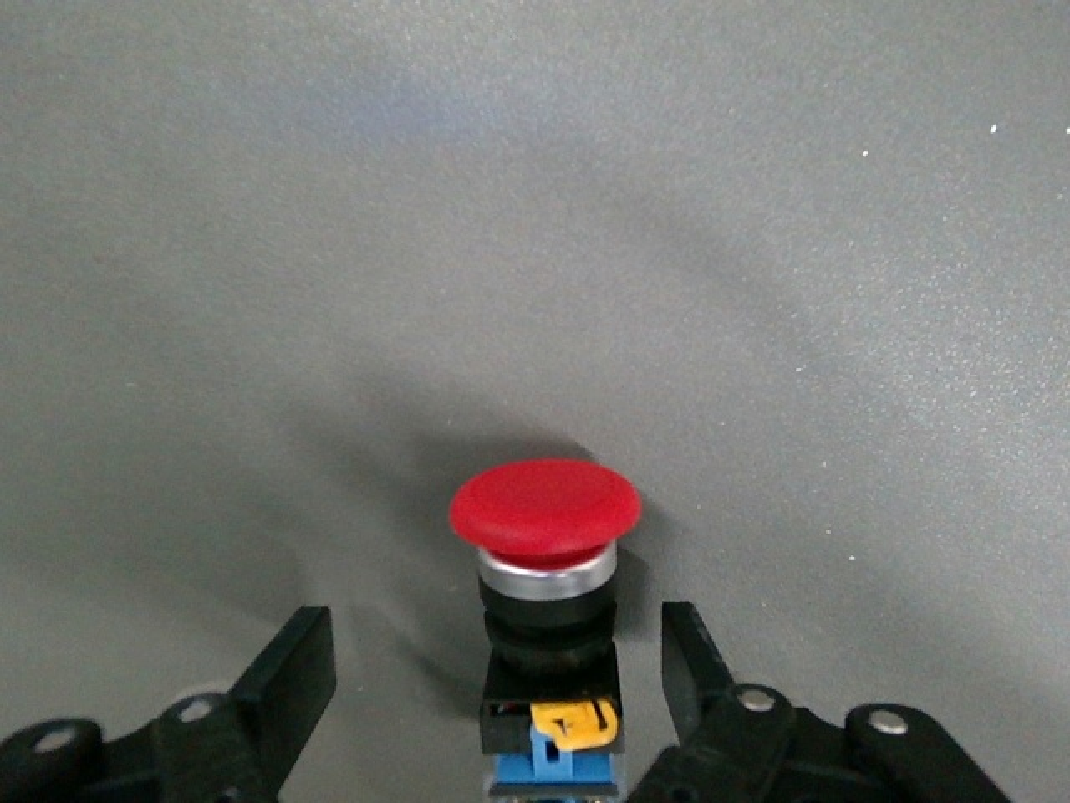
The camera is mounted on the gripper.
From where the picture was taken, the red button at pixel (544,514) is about 12.5 cm away.
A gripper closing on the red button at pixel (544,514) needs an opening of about 3.8 cm.
